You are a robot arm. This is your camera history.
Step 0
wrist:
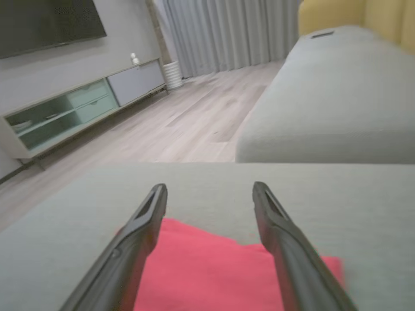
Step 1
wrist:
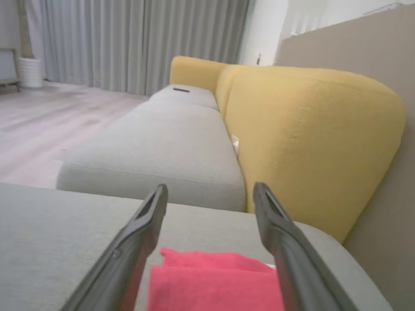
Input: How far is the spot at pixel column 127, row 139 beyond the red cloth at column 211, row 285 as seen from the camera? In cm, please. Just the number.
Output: 54.4
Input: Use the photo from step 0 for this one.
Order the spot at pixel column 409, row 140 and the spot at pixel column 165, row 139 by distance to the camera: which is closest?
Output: spot at pixel column 409, row 140
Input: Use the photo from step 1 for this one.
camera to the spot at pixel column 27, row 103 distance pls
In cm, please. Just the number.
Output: 219.1
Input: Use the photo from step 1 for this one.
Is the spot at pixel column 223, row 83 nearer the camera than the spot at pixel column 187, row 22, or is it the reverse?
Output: spot at pixel column 223, row 83
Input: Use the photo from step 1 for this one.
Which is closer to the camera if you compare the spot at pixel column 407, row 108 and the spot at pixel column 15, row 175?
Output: spot at pixel column 407, row 108
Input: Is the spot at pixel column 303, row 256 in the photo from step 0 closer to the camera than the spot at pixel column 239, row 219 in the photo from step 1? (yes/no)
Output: Yes
